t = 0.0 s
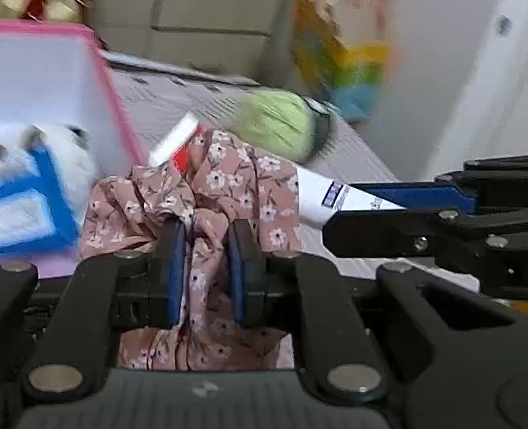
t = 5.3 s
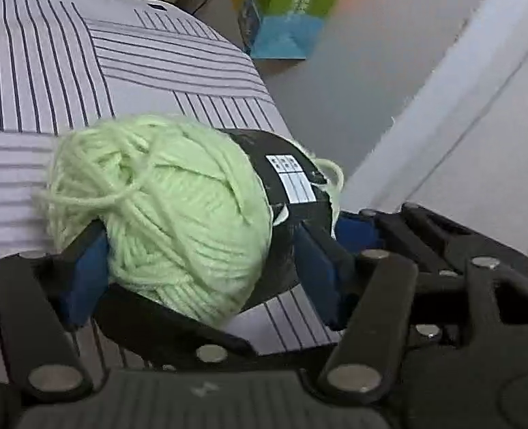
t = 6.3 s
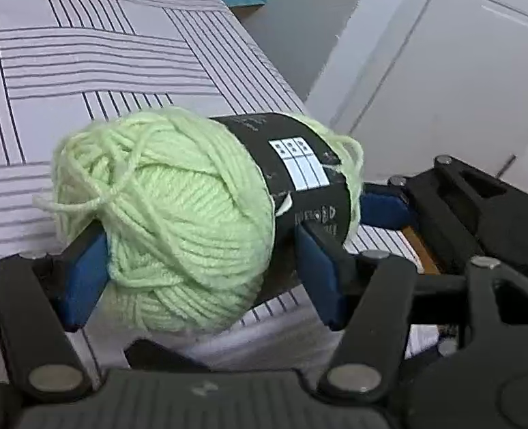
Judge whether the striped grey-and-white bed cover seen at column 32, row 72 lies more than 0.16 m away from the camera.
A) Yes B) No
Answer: A
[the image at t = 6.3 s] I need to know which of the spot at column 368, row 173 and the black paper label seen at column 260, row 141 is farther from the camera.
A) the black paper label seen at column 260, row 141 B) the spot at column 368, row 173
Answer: B
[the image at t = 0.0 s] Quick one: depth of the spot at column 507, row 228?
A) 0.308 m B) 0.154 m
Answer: B
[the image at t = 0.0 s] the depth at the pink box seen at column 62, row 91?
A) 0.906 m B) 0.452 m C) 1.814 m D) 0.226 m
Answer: B
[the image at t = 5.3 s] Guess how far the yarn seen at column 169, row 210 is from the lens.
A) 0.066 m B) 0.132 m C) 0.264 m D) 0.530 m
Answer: B
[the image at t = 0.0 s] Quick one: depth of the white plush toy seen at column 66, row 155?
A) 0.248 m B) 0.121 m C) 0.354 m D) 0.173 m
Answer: C
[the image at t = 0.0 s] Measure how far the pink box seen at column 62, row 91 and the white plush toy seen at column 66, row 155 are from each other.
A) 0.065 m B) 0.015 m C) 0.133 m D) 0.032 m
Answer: C
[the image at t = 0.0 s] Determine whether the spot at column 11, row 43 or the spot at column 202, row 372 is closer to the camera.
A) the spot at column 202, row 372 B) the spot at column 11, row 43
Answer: A
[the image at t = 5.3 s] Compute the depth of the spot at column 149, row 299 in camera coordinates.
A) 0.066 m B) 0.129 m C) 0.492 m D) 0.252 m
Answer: B
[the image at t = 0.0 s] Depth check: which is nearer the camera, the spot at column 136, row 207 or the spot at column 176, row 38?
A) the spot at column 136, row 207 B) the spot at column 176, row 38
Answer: A
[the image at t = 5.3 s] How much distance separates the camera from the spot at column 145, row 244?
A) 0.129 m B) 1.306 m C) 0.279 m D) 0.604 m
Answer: A
